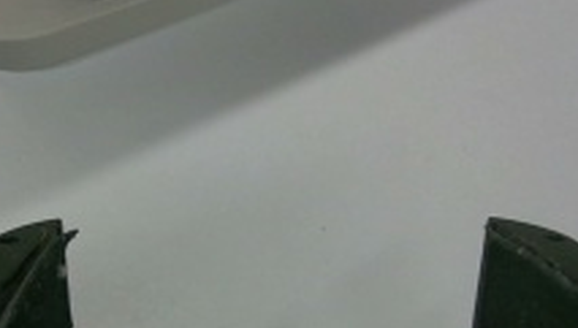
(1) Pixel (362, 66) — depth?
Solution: Around 20.5 cm
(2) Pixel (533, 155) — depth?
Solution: Around 18.3 cm
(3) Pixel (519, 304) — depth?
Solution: Around 8.7 cm
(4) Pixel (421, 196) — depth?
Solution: Around 16.6 cm
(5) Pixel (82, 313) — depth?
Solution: Around 12.8 cm
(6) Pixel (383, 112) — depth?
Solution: Around 19.0 cm
